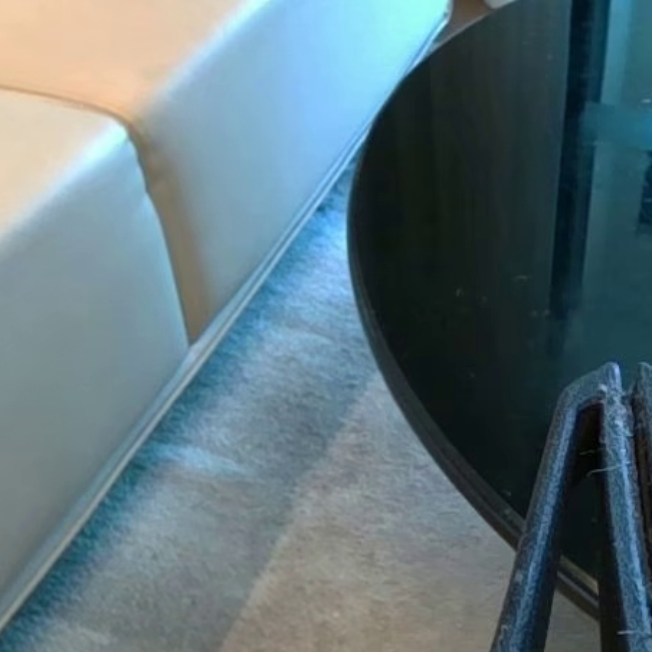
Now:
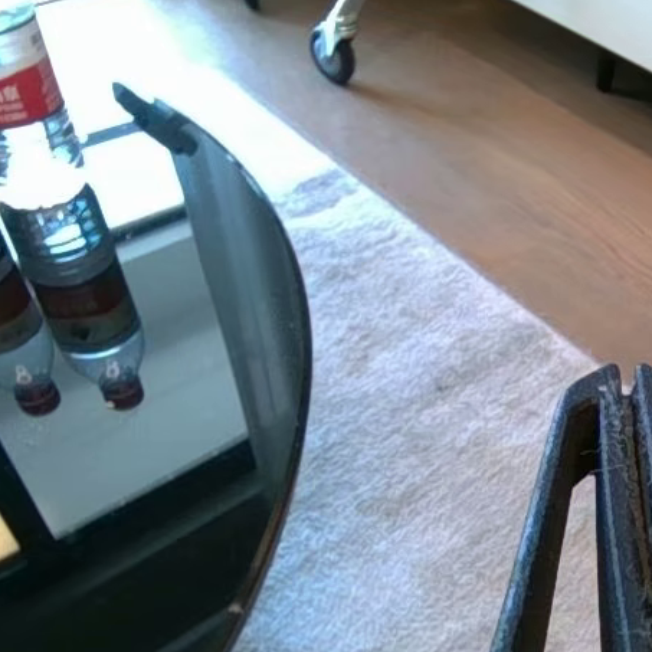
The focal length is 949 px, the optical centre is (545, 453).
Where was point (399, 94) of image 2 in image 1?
hidden
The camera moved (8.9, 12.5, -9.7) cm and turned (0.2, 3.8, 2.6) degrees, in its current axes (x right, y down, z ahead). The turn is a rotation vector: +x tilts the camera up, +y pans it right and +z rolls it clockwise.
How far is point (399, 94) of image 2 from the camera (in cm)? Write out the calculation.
Match in image 1: hidden, so can't triangulate
Depth by eye ≈ 167.5 cm
